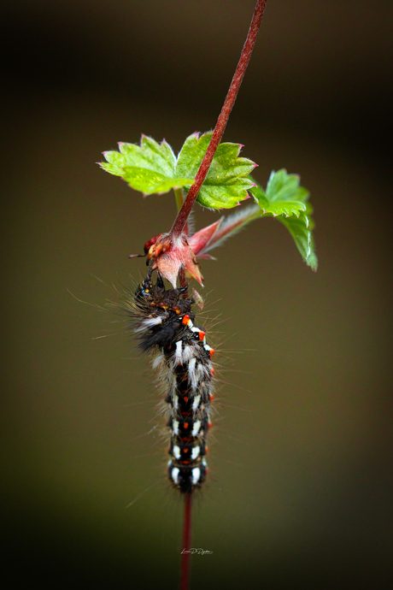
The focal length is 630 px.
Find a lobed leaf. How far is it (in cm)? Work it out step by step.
Pixel: (184, 168)
Edges: (105, 158), (252, 182)
Apparent size = √((252 - 105)² + (182 - 158)²) = 149 px
True size ≈ 1.8 cm
Depth = focal length · true size / apparent size = 630 · 1.8 / 149 = 7.6 cm
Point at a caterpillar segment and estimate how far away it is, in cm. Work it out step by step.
Pixel: (178, 375)
Edges: (159, 274), (198, 486)
Apparent size = √((198 - 159)² + (486 - 274)²) = 216 px
True size ≈ 3.3 cm
Depth = focal length · true size / apparent size = 630 · 3.3 / 216 = 9.6 cm
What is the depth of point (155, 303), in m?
0.092
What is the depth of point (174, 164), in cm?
7.8
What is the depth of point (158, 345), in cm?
9.5
